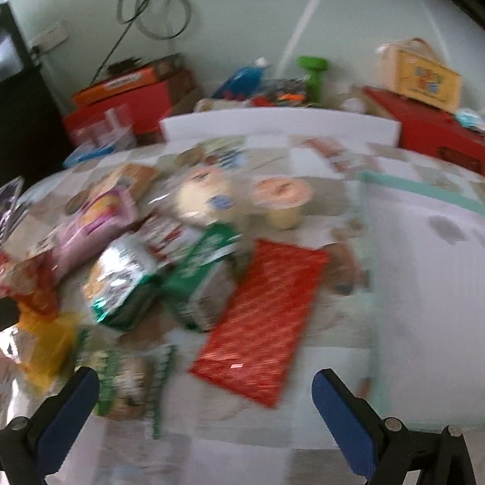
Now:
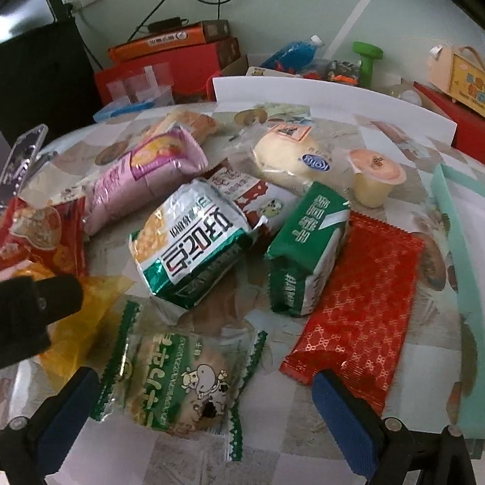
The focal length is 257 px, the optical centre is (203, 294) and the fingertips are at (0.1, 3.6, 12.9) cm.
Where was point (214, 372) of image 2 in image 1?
[134, 374]
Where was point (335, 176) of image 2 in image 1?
[247, 207]
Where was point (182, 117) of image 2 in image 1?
[126, 170]
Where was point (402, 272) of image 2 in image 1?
[300, 284]
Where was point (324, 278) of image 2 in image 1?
[218, 300]
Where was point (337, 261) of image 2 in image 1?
[239, 283]
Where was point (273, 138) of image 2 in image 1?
[189, 186]
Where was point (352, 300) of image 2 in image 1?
[247, 314]
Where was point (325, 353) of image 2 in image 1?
[221, 359]
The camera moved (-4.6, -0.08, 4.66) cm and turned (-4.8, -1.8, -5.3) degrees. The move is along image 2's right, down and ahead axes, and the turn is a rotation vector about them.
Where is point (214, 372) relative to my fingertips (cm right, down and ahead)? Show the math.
Same point in image 1: (134, 374)
Lens distortion: too large to triangulate
Depth: about 10.6 cm
Right of the camera = (x - centre x) * depth / focal length = (214 - 203) * 10.6 / 257 = 0.5 cm
Down from the camera = (y - centre y) * depth / focal length = (372 - 294) * 10.6 / 257 = 3.2 cm
From the fingertips = (right, down, depth) - fingertips = (0.5, 3.2, 10.6) - (0.1, 3.6, 12.9) = (0.4, -0.4, -2.3) cm
Would closing now pinch that exact spot? yes
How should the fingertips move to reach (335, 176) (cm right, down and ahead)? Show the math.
Same point in image 1: (247, 207)
Lens distortion: too large to triangulate
Depth: about 13.9 cm
Right of the camera: about 8.6 cm
Down from the camera: about -7.7 cm
From the fingertips = (right, down, depth) - fingertips = (8.6, -7.7, 13.9) - (0.1, 3.6, 12.9) = (8.5, -11.3, 1.0) cm
Would closing now pinch that exact spot? no
